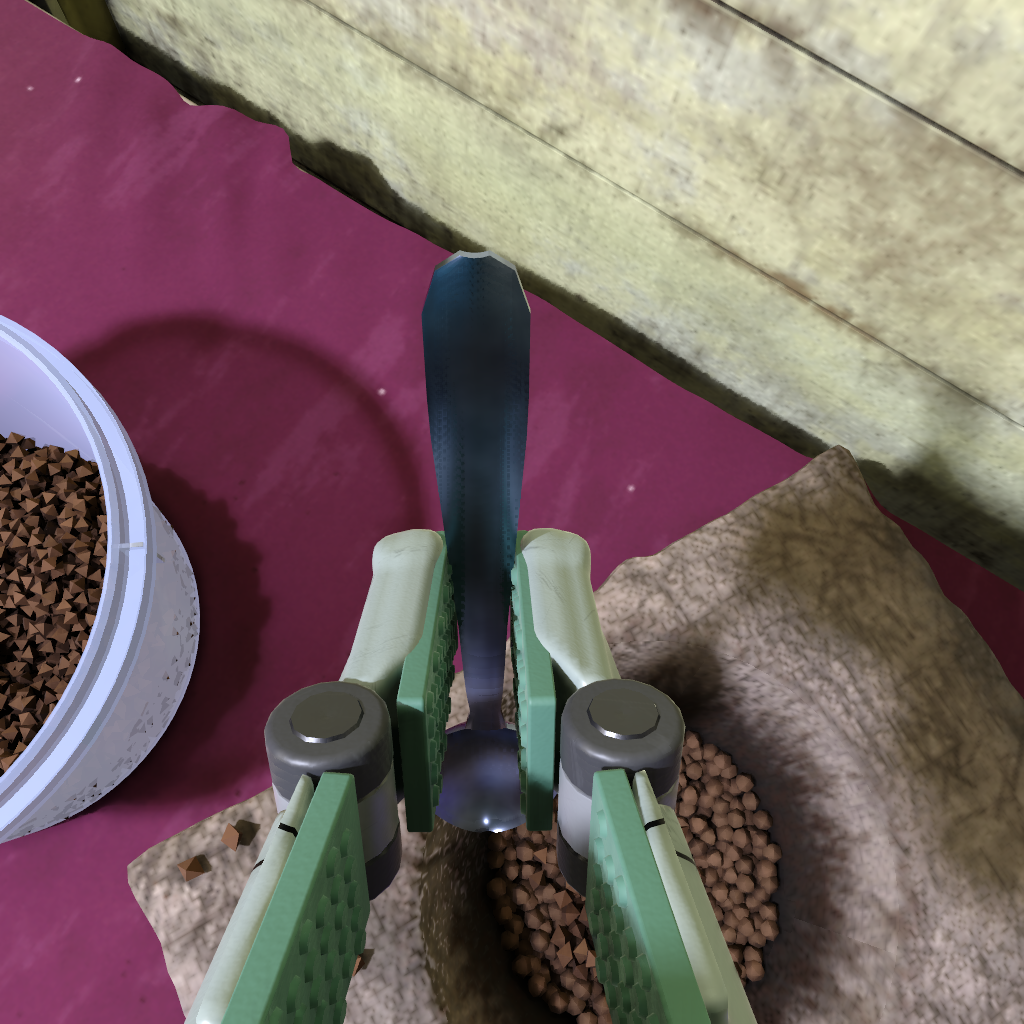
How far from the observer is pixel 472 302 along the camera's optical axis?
0.338 feet

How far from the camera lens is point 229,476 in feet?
1.357

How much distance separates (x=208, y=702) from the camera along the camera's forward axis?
38.2 centimetres

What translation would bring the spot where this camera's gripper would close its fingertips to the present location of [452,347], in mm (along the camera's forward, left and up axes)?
(-27, 3, 42)

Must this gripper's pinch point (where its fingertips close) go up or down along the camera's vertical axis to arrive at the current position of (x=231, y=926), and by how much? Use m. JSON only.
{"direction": "down", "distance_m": 0.022}

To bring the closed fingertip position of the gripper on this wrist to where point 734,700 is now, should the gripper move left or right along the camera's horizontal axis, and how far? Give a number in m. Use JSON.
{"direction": "right", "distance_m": 0.086}

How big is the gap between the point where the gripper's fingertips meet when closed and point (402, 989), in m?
0.166

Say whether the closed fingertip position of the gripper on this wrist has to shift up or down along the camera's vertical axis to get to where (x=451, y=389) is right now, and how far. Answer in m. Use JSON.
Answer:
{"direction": "up", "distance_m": 0.037}

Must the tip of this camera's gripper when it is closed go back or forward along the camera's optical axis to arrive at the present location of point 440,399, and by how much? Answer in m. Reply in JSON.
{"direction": "back", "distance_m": 0.021}

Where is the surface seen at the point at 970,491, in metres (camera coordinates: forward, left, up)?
(0.487, -0.270, 0.012)

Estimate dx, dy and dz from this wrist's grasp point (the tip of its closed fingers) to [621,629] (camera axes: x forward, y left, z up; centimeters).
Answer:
(14.7, -4.2, -2.0)

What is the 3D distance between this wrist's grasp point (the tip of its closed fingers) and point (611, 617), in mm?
154

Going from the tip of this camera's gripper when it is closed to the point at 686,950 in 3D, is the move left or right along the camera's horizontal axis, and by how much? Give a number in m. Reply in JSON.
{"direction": "right", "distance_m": 0.021}

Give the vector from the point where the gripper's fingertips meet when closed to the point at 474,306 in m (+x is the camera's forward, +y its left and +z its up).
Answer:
(-0.031, 0.000, 0.046)

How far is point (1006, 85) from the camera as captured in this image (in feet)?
0.955

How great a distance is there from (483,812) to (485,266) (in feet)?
0.546

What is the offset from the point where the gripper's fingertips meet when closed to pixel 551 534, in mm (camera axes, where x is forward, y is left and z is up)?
(3, -11, 17)

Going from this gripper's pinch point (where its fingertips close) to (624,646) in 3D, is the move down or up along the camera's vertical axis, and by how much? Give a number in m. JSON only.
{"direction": "down", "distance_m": 0.026}
